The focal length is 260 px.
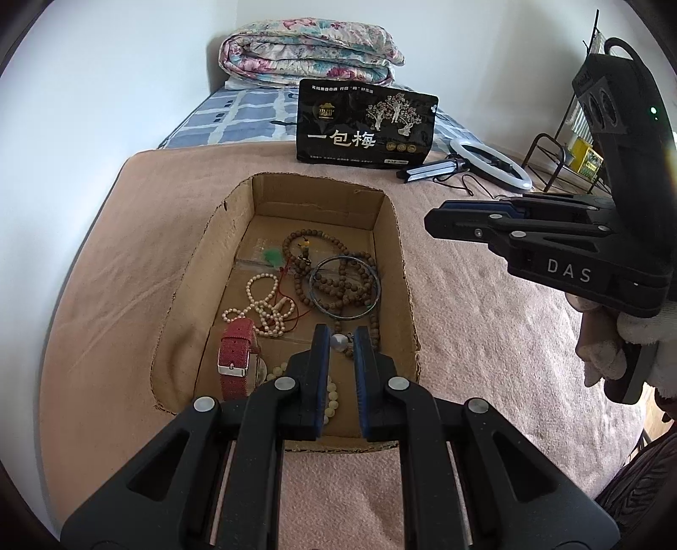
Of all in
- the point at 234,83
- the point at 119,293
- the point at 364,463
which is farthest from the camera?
the point at 234,83

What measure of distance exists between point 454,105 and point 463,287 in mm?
1725

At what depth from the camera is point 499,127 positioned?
1.546 m

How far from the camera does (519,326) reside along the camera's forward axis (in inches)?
10.45

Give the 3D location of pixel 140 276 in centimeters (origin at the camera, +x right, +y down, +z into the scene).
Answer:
(-22.8, 1.1, 23.6)

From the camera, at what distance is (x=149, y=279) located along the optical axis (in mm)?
235

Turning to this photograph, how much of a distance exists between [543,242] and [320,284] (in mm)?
210

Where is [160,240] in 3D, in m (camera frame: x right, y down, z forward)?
(-0.225, -0.032, 0.271)

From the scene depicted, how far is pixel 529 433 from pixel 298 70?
1179 mm

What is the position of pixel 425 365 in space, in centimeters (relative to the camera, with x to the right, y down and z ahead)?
(8.2, 9.4, 22.6)

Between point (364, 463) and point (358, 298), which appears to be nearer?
point (364, 463)

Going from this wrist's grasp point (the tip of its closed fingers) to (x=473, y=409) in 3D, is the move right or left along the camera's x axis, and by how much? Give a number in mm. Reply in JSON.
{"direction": "right", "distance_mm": 39}

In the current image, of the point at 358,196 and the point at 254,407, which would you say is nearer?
the point at 254,407

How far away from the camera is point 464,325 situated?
0.258m

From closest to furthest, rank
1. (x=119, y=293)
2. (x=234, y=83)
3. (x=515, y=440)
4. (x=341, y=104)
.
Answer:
(x=515, y=440) → (x=119, y=293) → (x=341, y=104) → (x=234, y=83)

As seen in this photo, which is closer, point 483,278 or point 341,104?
point 483,278

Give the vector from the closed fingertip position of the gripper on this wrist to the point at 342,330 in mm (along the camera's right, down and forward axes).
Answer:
(3, 24, 103)

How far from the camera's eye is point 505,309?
281 millimetres

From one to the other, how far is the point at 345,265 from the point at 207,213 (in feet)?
0.650

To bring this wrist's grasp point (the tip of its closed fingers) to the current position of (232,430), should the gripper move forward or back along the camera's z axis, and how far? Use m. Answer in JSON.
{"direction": "back", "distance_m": 0.071}

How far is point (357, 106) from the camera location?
363mm

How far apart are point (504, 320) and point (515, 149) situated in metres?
2.200

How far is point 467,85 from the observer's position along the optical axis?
1297 millimetres

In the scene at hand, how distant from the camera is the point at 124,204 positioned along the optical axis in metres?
0.301

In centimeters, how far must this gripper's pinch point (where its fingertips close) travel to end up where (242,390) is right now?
7.8

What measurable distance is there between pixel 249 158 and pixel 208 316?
0.310m

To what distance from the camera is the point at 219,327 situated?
8.58 inches
